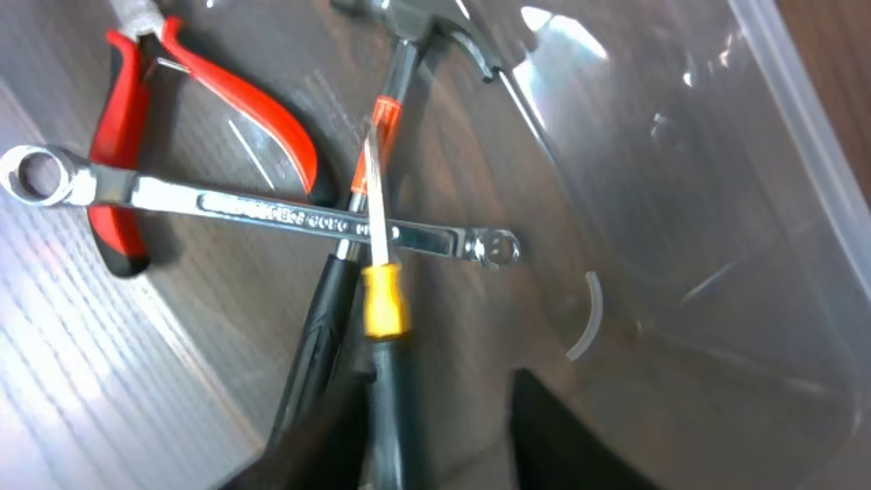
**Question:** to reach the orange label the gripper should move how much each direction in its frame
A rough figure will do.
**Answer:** The move is 1 inch left, 2 inches up and 4 inches forward.

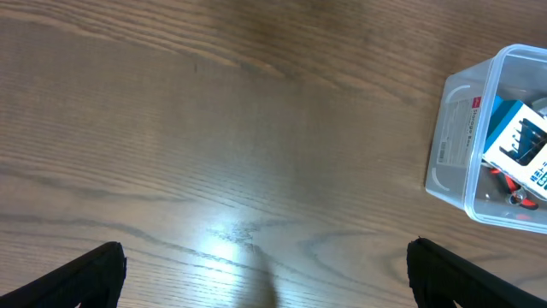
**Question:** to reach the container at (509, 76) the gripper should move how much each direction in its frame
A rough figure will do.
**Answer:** The move is 12 inches right, 0 inches up and 11 inches forward.

